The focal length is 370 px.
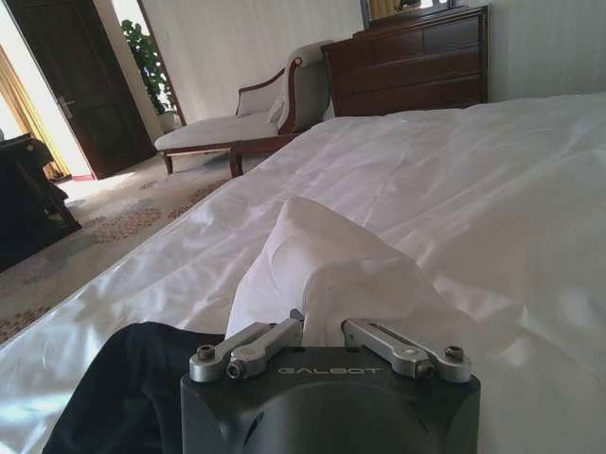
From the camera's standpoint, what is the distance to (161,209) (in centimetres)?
295.0

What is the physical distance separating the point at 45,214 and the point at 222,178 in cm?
148.3

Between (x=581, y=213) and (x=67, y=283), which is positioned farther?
(x=67, y=283)

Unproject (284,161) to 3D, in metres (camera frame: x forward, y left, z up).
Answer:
(1.174, 0.046, 0.218)

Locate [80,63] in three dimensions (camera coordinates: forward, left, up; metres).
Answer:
(4.092, 2.425, 1.856)

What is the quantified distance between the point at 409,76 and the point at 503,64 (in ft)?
2.472

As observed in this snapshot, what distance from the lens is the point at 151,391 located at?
393 mm

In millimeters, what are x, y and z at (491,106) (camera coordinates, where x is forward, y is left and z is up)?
(1223, -639, 412)

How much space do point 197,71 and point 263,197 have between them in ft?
11.475

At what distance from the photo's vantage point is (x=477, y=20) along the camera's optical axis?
2326mm

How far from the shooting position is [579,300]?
254mm

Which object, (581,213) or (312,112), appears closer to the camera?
(581,213)

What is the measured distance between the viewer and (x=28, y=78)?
3.973m

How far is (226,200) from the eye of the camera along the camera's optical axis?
95.9 cm

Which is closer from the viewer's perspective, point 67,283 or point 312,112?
point 67,283

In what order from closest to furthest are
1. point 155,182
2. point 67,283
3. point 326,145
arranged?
point 326,145 < point 67,283 < point 155,182

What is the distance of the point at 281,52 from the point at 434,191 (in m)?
3.130

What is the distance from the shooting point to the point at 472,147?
2.980ft

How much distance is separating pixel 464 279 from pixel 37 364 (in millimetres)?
576

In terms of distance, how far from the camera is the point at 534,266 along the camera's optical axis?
0.290 metres

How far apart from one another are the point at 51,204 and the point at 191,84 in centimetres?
189.3

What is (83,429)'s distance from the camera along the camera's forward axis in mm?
379

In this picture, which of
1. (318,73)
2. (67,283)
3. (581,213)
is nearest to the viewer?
(581,213)
